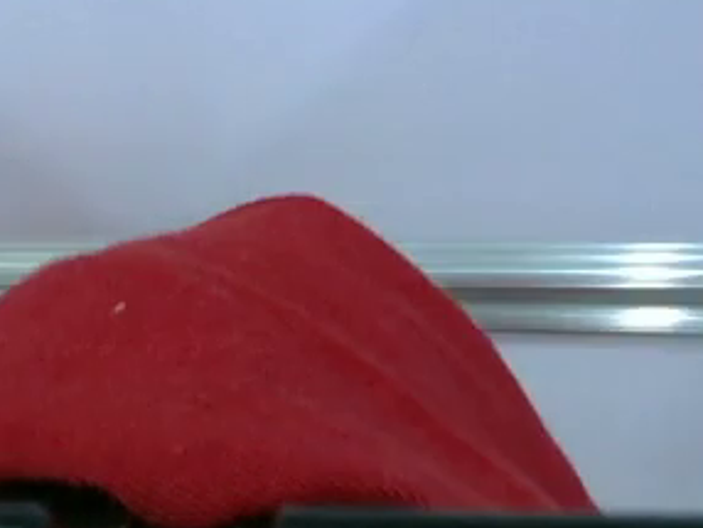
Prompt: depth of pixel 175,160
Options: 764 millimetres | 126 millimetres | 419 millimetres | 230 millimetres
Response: 764 millimetres

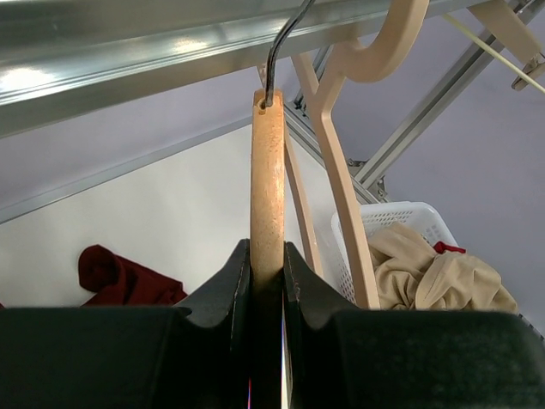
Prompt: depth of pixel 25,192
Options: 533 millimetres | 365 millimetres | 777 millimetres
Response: 533 millimetres

